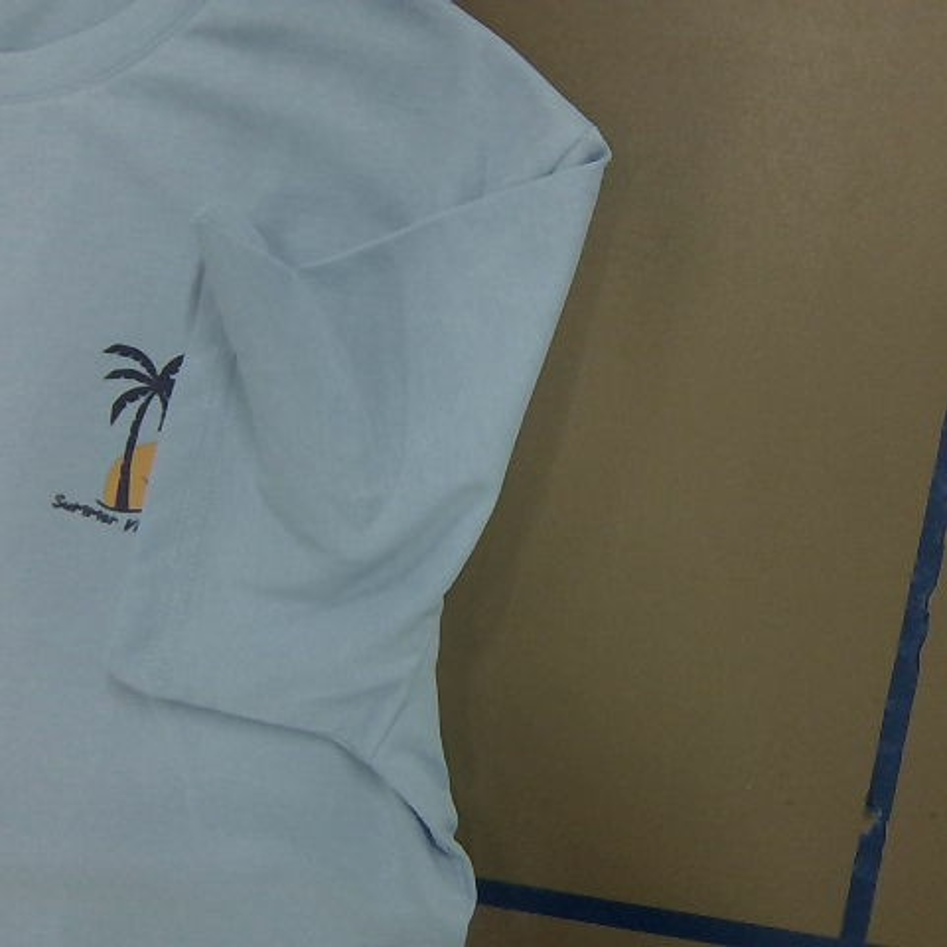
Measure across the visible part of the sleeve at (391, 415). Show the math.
Actual size ≈ 12.3 cm
Edge pixels: (186, 349), (509, 454)
Size in the image = √((509 - 186)² + (454 - 349)²) = 340 px
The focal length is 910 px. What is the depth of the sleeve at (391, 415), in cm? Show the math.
Depth = focal length × actual size / size in the image = 910 × 12.3 / 340 = 32.9 cm
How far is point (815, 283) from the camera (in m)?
0.341
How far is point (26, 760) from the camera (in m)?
0.325
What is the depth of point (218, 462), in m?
0.328
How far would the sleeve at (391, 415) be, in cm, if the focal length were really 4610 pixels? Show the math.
Depth = focal length × actual size / size in the image = 4610 × 12.3 / 340 = 166.8 cm
